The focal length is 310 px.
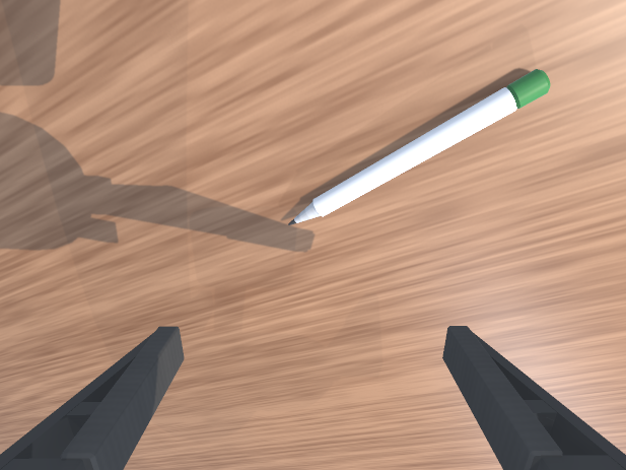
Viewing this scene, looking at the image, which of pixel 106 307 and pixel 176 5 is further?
pixel 106 307

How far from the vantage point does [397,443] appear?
24.9 centimetres

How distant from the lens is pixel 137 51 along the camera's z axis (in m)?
0.10

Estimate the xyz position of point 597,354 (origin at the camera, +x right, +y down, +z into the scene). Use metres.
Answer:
(0.153, 0.064, 0.165)

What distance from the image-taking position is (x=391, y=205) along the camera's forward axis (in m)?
0.12

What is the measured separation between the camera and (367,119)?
105 millimetres

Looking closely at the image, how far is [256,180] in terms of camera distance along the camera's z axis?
0.12m

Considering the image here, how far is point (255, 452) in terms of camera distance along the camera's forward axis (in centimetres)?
28.5

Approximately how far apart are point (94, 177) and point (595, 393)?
29.2 centimetres

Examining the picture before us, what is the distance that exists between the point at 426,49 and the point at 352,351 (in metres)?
0.15

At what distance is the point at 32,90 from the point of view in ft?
0.36

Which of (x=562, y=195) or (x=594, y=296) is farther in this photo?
(x=594, y=296)

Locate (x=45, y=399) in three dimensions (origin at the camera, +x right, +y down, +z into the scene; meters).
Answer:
(-0.219, 0.134, 0.259)

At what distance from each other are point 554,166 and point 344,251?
8.4cm

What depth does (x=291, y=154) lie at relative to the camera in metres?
0.12

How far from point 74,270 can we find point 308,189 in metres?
0.13

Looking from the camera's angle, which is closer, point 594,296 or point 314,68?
point 314,68
